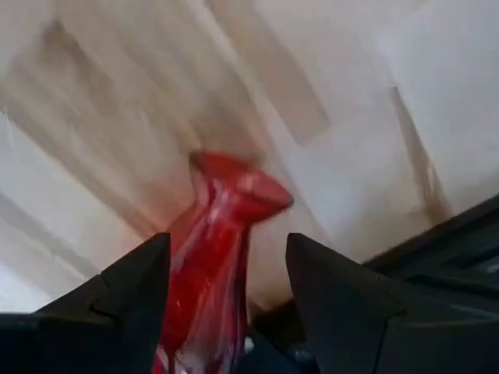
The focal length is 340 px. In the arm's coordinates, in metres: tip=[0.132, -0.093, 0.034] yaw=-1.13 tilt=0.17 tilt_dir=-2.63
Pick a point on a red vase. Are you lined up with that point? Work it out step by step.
Red vase: pixel (240, 196)
Spot straight below the gripper: (227, 198)
Error right in the picture ~ 0.005 m
Error up in the picture ~ 0.000 m
Picture right, in the arm's axes = (cos(yaw), sin(yaw)) = (cos(-1.13), sin(-1.13)) = (0.427, -0.904)
Picture up, in the arm's axes = (-sin(yaw), cos(yaw)) = (0.904, 0.427)
Move = error right * picture right + error up * picture up = 0.005 * (0.427, -0.904) + 0.000 * (0.904, 0.427) = (0.002, -0.005) m
Target = tip + move = (0.132, -0.093) + (0.002, -0.005) = (0.134, -0.098) m
Distance to move = sqrt(0.002**2 + (-0.005)**2) = 0.005 m
Lined up (within 0.02 m)? 0.005 < 0.02, so yes
